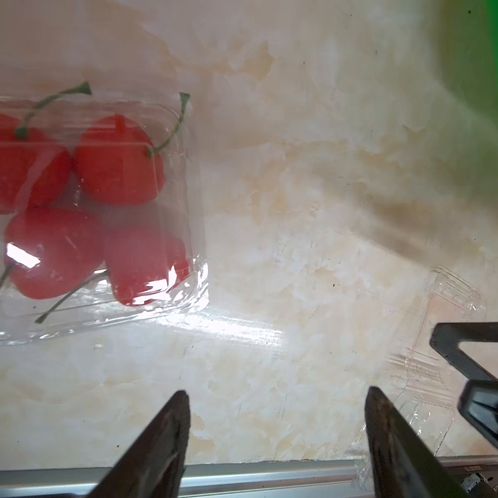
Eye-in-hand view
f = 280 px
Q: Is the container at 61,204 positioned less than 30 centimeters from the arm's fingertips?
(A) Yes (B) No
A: A
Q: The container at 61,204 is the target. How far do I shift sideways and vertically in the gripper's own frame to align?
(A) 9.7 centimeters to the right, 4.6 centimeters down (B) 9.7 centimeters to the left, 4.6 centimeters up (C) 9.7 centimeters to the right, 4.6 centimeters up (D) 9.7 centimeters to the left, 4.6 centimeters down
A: B
